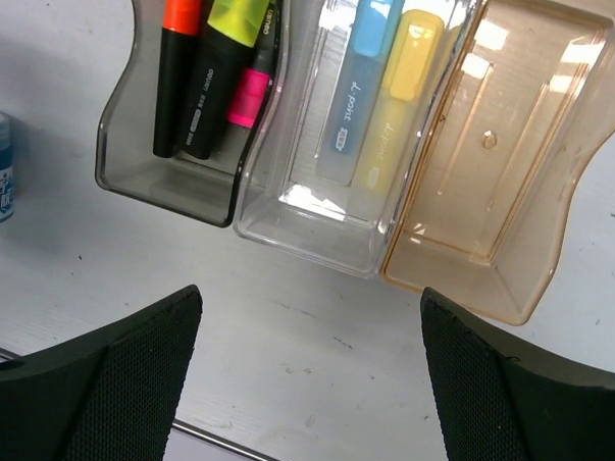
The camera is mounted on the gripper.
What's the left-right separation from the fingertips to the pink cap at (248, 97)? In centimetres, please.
4.0cm to the left

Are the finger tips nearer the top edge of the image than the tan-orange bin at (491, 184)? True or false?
false

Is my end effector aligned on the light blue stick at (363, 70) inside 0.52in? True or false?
false

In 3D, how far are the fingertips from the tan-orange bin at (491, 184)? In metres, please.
about 0.155m

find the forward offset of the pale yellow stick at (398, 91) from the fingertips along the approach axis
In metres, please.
about 0.124m

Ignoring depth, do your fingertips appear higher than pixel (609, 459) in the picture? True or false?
true

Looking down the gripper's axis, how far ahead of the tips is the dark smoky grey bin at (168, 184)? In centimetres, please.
about 10.4cm

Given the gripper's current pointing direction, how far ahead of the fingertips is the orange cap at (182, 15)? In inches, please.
about 6.0in

